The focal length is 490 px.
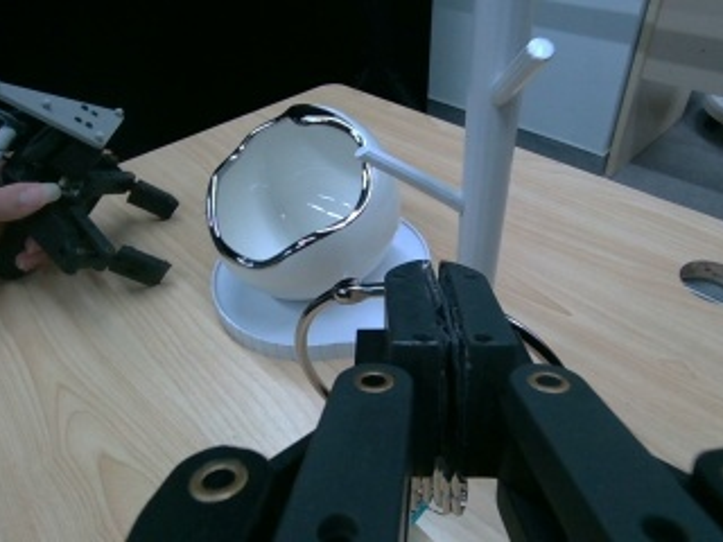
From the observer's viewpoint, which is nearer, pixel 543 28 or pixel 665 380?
pixel 665 380

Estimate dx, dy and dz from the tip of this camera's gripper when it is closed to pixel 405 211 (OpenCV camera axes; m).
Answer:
(0.026, -0.062, 0.341)

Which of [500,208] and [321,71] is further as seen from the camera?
[321,71]

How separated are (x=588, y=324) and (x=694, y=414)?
3.25 inches

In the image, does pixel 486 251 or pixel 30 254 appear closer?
pixel 486 251

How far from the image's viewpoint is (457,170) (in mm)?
503

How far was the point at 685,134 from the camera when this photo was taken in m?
1.685

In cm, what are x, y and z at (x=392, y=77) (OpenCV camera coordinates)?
(10.3, -64.3, 162.8)

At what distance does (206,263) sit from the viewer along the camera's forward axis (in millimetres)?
419

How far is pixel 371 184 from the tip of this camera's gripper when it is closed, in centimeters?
19.6

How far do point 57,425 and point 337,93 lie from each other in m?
0.527

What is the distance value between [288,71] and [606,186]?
45.78 inches

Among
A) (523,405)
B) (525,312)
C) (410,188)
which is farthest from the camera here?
(410,188)

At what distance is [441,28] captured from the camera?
5.518 feet

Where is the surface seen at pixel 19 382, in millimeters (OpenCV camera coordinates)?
(-228, 75, 338)

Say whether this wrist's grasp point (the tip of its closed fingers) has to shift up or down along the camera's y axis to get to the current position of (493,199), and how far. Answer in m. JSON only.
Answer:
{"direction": "up", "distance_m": 0.036}

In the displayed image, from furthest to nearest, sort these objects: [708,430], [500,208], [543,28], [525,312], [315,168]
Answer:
[543,28], [315,168], [525,312], [708,430], [500,208]

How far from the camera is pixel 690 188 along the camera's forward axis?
1.439 m

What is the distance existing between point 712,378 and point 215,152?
518mm

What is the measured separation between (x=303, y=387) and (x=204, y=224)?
21.8cm

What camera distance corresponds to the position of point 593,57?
1369mm

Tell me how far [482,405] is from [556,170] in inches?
18.18

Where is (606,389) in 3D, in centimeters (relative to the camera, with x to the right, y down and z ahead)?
(14.9, 7.2, 29.1)

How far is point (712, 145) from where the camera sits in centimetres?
161.8

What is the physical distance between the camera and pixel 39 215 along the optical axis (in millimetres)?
358

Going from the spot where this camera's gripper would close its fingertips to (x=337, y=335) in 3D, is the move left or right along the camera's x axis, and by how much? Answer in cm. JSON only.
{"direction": "left", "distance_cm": 3.0}

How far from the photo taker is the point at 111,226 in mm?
472
